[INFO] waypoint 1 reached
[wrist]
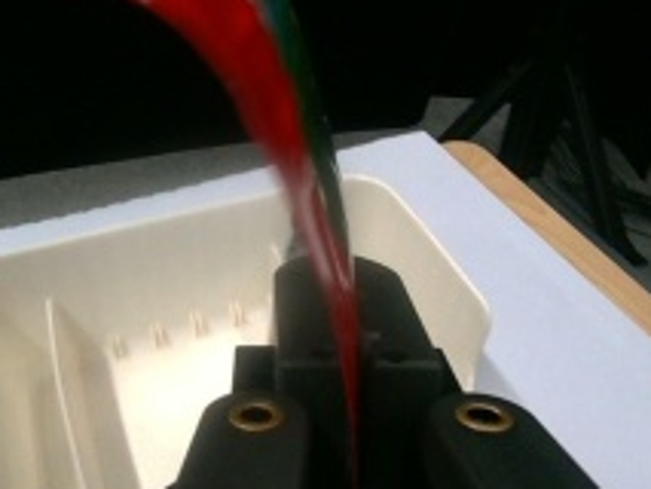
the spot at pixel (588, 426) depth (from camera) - 377 mm.
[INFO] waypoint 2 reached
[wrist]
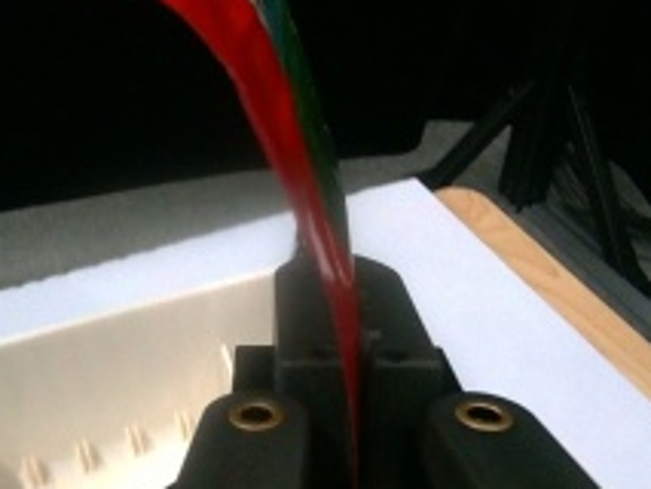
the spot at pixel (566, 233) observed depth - 1490 mm.
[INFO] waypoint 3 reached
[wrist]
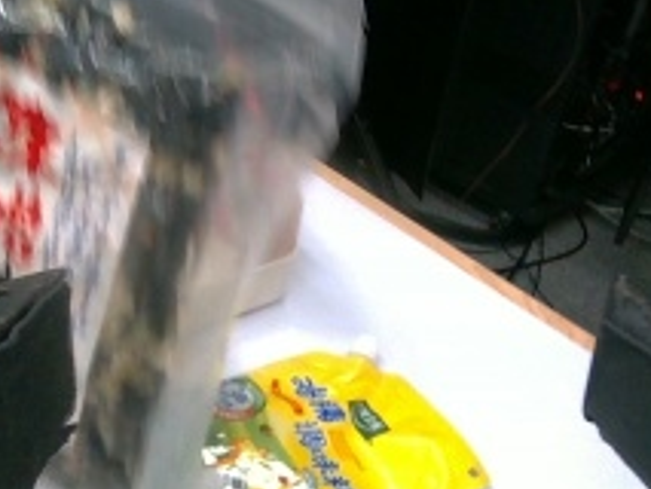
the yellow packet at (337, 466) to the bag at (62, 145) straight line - 283 mm.
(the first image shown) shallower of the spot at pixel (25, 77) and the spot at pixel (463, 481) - The spot at pixel (463, 481).
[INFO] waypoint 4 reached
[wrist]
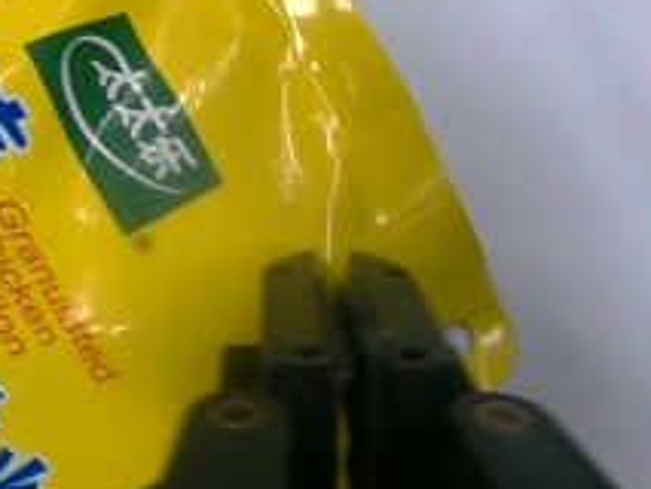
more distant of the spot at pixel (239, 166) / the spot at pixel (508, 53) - The spot at pixel (508, 53).
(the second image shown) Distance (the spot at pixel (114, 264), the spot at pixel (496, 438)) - 400 mm.
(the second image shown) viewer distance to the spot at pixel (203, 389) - 321 mm.
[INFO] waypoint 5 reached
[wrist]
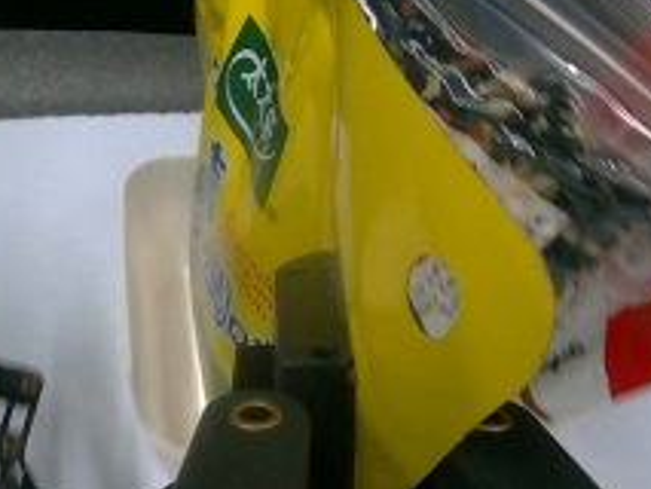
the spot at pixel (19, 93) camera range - 1373 mm.
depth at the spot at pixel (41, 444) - 314 mm.
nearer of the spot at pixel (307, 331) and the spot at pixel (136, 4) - The spot at pixel (307, 331).
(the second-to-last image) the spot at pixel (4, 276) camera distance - 92 mm.
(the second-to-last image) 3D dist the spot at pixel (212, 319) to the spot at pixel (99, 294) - 14 mm.
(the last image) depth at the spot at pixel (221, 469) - 62 mm.
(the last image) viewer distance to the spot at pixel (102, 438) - 321 mm.
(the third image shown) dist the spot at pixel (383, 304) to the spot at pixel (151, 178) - 408 mm.
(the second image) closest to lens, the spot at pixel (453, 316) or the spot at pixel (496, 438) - The spot at pixel (496, 438).
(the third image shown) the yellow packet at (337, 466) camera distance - 395 mm.
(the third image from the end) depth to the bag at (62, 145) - 175 mm.
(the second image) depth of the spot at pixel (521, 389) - 368 mm.
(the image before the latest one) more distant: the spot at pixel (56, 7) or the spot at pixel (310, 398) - The spot at pixel (56, 7).
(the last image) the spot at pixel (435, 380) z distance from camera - 68 mm.
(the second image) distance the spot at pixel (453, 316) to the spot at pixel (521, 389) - 62 mm.
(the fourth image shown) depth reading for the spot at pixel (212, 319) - 84 mm.
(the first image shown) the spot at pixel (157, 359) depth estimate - 390 mm.
